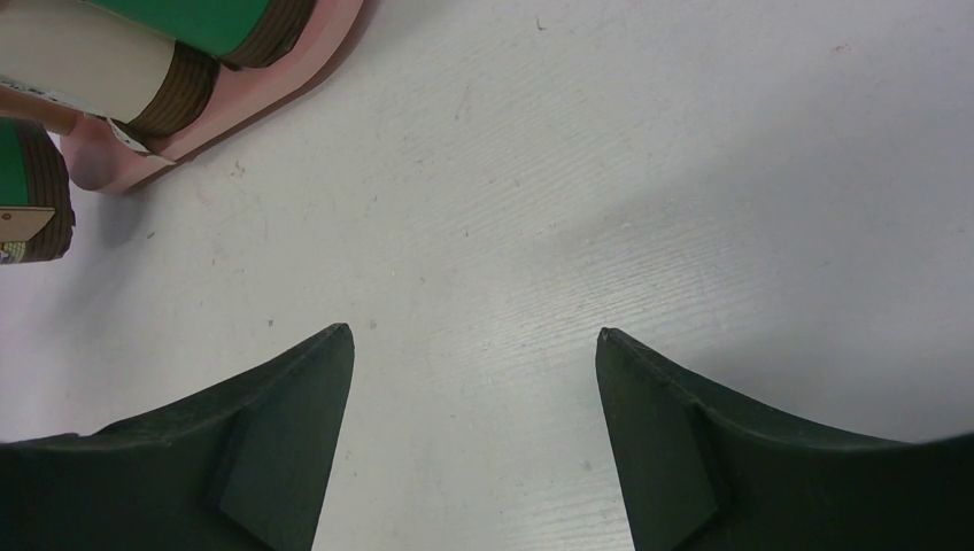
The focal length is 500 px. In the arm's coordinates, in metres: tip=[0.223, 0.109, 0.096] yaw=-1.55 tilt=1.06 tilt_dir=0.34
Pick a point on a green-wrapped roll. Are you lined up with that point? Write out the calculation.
Green-wrapped roll: at (35, 198)
Going straight down, the gripper lands at: (580, 332)
Gap right in the image ≈ -0.393 m
Gap up in the image ≈ 0.097 m
Image right, in the arm's axes = (cos(yaw), sin(yaw)) = (cos(-1.55), sin(-1.55)) = (0.021, -1.000)
Image up, in the arm's axes = (-sin(yaw), cos(yaw)) = (1.000, 0.021)
Move = gap right · image right + gap up · image up = -0.393 · (0.021, -1.000) + 0.097 · (1.000, 0.021) = (0.089, 0.395) m
Goal = tip + move = (0.223, 0.109) + (0.089, 0.395) = (0.312, 0.504) m
Length of the move = √(0.089² + 0.395²) = 0.405 m
Lined up (within 0.02 m)? 0.405 ≥ 0.02, so no
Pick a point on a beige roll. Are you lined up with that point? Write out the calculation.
Beige roll: at (83, 60)
Going straight down, the gripper lands at: (580, 332)
Gap right in the image ≈ -0.285 m
Gap up in the image ≈ 0.168 m
Image right, in the arm's axes = (cos(yaw), sin(yaw)) = (cos(-1.55), sin(-1.55)) = (0.021, -1.000)
Image up, in the arm's axes = (-sin(yaw), cos(yaw)) = (1.000, 0.021)
Move = gap right · image right + gap up · image up = -0.285 · (0.021, -1.000) + 0.168 · (1.000, 0.021) = (0.162, 0.289) m
Goal = tip + move = (0.223, 0.109) + (0.162, 0.289) = (0.385, 0.398) m
Length of the move = √(0.162² + 0.289²) = 0.331 m
Lined up (within 0.02 m)? 0.331 ≥ 0.02, so no
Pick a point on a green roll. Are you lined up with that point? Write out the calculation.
Green roll: at (245, 31)
Going straight down, the gripper lands at: (580, 332)
Gap right in the image ≈ -0.191 m
Gap up in the image ≈ 0.183 m
Image right, in the arm's axes = (cos(yaw), sin(yaw)) = (cos(-1.55), sin(-1.55)) = (0.021, -1.000)
Image up, in the arm's axes = (-sin(yaw), cos(yaw)) = (1.000, 0.021)
Move = gap right · image right + gap up · image up = -0.191 · (0.021, -1.000) + 0.183 · (1.000, 0.021) = (0.179, 0.195) m
Goal = tip + move = (0.223, 0.109) + (0.179, 0.195) = (0.402, 0.304) m
Length of the move = √(0.179² + 0.195²) = 0.265 m
Lined up (within 0.02 m)? 0.265 ≥ 0.02, so no
